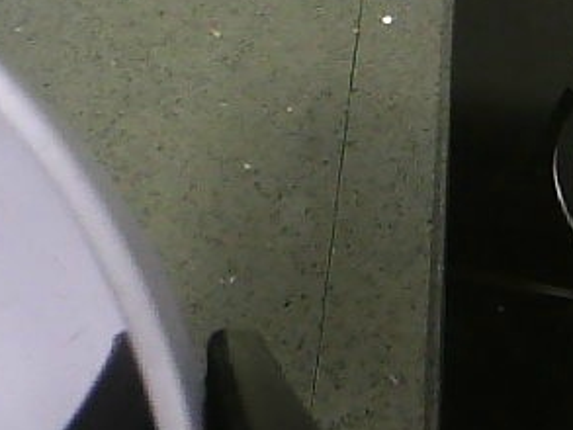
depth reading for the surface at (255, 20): 625 mm
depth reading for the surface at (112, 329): 138 mm
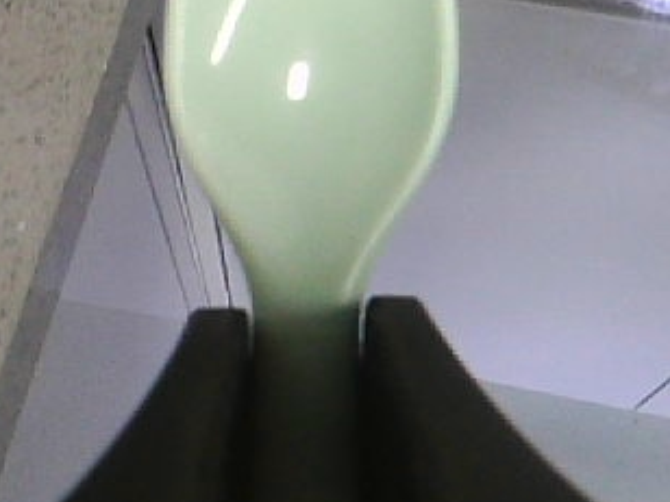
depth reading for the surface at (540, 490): 85 mm
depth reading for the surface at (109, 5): 426 mm
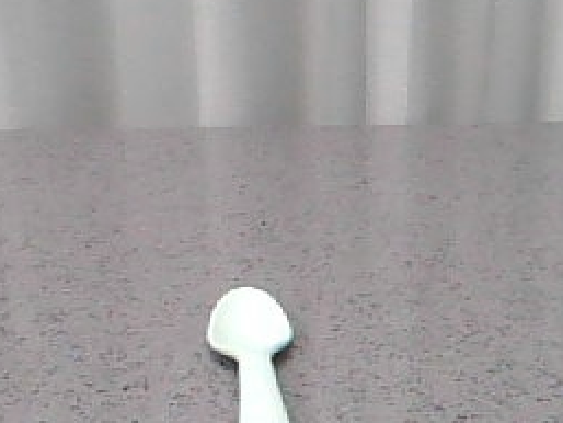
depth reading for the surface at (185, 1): 754 mm
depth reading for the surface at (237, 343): 415 mm
